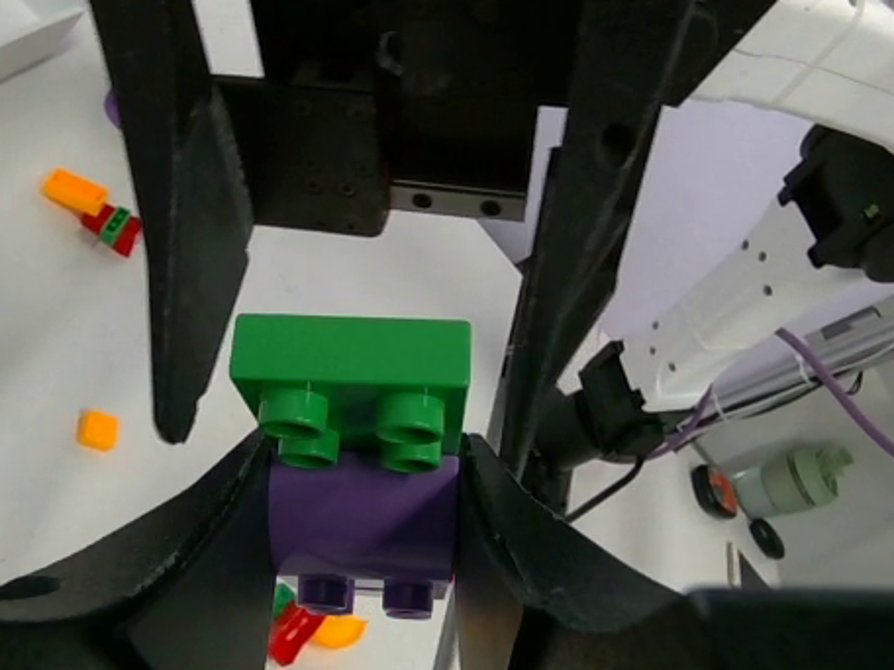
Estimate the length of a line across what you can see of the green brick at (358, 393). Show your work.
Real size ≈ 3.0 cm
Endpoints: (240, 390), (466, 397)
Apparent size = √((466 - 240)² + (397 - 390)²) = 226 px
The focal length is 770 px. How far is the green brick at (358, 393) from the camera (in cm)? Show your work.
Distance from the camera = focal length · real size / apparent size = 770 · 3.0 / 226 = 10.2 cm
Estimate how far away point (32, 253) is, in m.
0.410
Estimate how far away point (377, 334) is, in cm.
10.1
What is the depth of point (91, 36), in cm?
52.1
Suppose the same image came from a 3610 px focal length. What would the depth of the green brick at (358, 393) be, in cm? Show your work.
Distance from the camera = focal length · real size / apparent size = 3610 · 3.0 / 226 = 47.9 cm
